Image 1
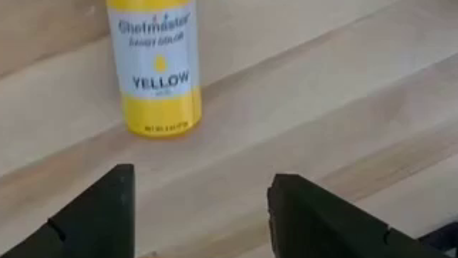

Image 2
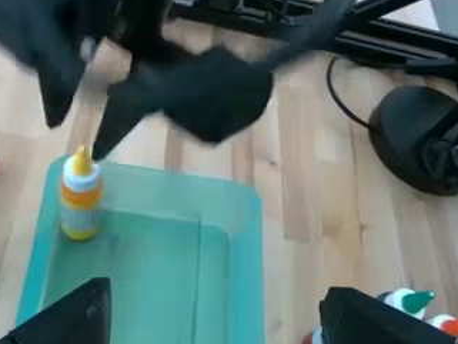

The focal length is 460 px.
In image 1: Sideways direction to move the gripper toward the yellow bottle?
Left
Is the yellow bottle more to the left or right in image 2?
Left
